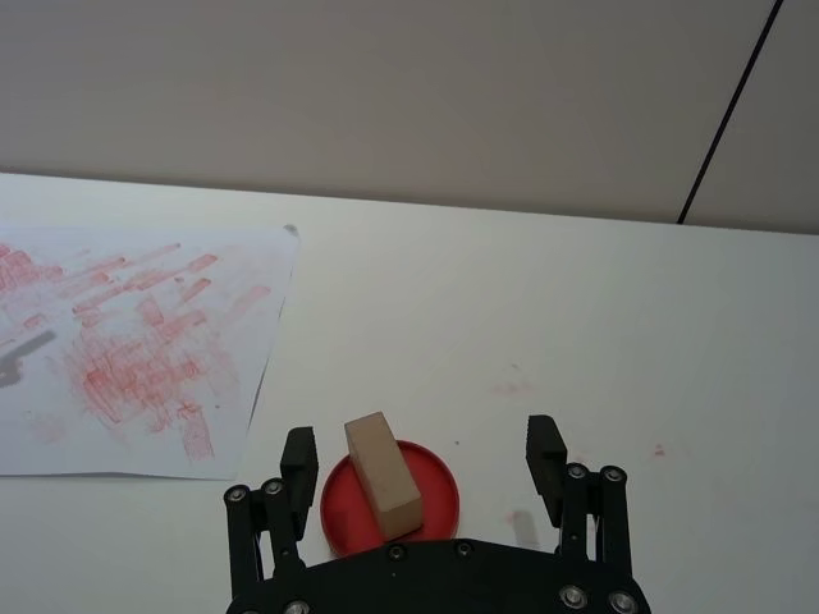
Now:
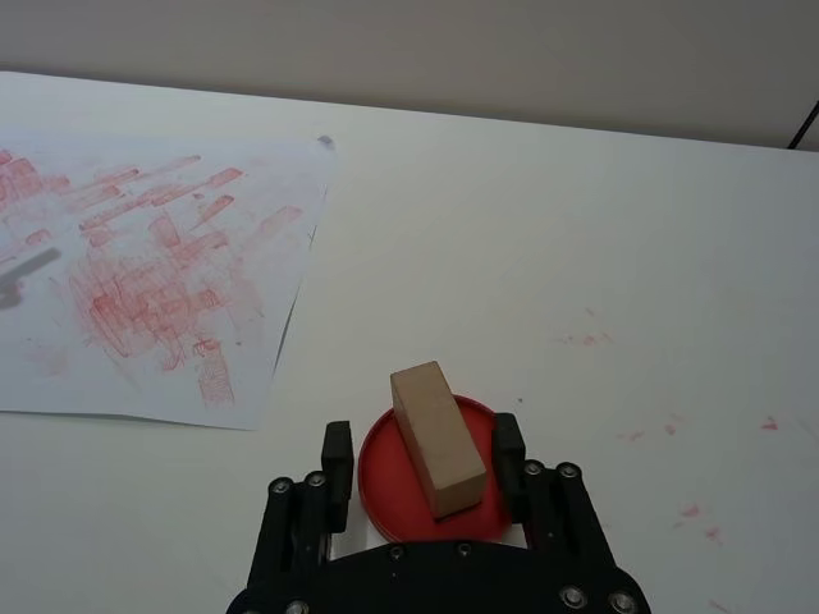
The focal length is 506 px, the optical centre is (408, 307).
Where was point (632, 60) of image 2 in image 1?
[541, 158]
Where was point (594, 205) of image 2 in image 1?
[516, 276]
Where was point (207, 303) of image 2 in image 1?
[189, 373]
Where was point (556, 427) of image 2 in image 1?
[487, 464]
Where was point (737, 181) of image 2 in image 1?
[632, 252]
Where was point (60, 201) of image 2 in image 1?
[55, 288]
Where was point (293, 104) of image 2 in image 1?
[261, 196]
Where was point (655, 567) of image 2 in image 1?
hidden
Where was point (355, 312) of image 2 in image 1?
[317, 375]
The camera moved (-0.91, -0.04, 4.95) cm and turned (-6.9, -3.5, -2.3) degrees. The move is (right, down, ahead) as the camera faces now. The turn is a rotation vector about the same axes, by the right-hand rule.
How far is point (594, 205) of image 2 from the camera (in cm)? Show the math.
In image 1: (516, 276)
Lens distortion: small
Without the rotation = (516, 276) rotated by (6.9, 3.5, 2.3) degrees = (553, 218)
Shift in x = 553 − 594 = -41 px
Pixels from centre = 553 − 408 = 145 px
Depth = (focal length × move right − pixels from centre × move ahead) ÷ shift = (506 × (-0.91) − 145 × 4.95) ÷ (-41) = (-460.46 − 717.75) ÷ (-41) = -1178.21 ÷ (-41) = 28.7 cm
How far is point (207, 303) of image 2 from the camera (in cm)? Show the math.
In image 1: (189, 373)
Lens distortion: small
Without the rotation = (189, 373) rotated by (6.9, 3.5, 2.3) degrees = (225, 303)
Shift in x = 225 − 207 = 18 px
Pixels from centre = 225 − 408 = -183 px
Depth = (focal length × move right − pixels from centre × move ahead) ÷ shift = (506 × (-0.91) − (-183) × 4.95) ÷ 18 = (-460.46 − (-905.85)) ÷ 18 = 445.39 ÷ 18 = 24.7 cm
